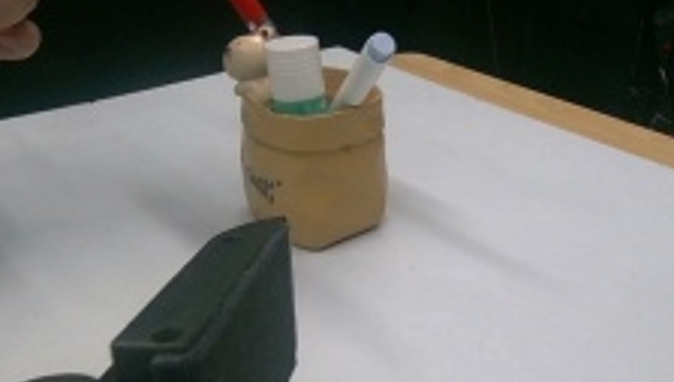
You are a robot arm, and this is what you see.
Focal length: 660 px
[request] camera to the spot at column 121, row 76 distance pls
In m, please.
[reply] 1.27 metres
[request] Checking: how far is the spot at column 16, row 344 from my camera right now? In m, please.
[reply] 0.30 metres
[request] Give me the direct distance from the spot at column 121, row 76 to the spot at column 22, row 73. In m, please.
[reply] 0.16 metres
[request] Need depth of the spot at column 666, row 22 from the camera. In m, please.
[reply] 1.75 metres
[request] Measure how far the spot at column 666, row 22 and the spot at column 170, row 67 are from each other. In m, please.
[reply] 1.34 metres
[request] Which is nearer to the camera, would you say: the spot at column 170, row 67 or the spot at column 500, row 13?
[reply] the spot at column 170, row 67
